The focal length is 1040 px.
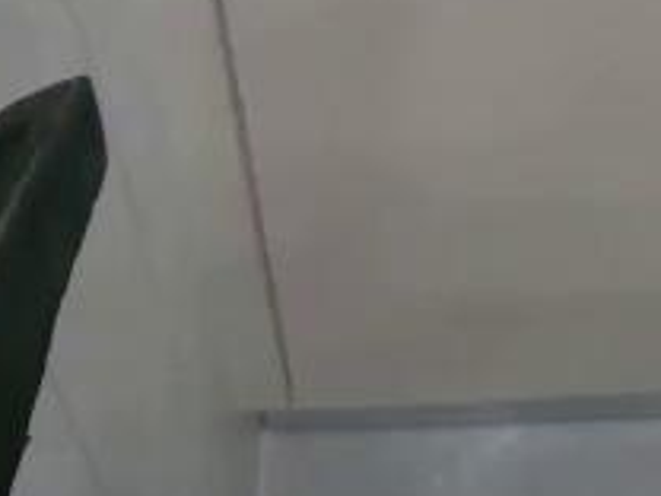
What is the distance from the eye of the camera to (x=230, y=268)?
655 mm

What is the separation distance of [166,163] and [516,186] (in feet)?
0.663

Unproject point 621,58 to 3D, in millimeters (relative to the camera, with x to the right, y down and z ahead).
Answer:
(152, -98, 522)

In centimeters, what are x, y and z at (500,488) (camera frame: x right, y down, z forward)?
(13.0, 17.9, 78.7)

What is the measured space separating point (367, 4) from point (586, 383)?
0.375 meters

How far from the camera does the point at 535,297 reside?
0.675 m

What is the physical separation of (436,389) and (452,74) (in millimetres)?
301

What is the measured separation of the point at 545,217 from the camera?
2.024 feet

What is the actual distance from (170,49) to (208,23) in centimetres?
2.5

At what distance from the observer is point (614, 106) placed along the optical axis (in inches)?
21.51

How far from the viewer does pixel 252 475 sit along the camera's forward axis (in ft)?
2.567

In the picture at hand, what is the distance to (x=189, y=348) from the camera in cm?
57.2

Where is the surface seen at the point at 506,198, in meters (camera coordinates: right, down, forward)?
(0.105, -0.030, 0.603)

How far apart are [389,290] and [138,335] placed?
0.238 m

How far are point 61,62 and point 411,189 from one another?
268 millimetres

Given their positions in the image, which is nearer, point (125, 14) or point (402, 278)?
point (125, 14)

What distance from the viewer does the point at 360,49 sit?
52.3 centimetres

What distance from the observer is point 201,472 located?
1.982 feet

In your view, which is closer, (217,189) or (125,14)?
(125,14)

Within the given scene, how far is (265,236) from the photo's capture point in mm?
635
